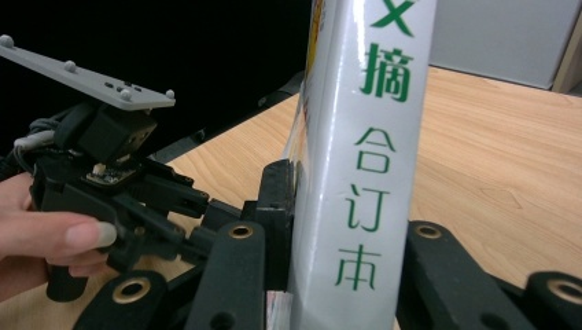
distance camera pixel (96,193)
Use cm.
about 16.9cm

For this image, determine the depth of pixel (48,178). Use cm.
about 16.0cm

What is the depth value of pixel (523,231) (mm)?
about 215mm

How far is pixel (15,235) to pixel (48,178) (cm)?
about 3.2cm

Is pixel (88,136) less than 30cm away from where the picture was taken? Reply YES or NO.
YES

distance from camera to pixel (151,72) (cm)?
about 117.8cm

